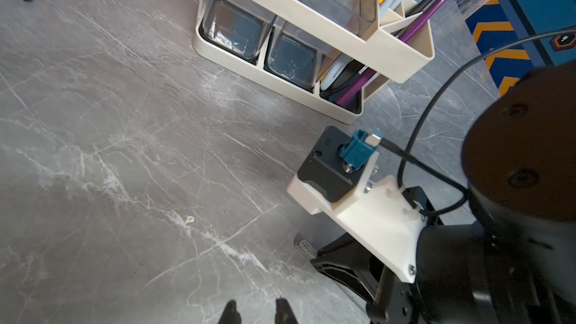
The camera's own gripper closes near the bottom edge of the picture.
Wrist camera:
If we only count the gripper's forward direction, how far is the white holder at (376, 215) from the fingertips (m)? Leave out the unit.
0.060

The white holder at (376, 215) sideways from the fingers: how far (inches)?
right by 2.9

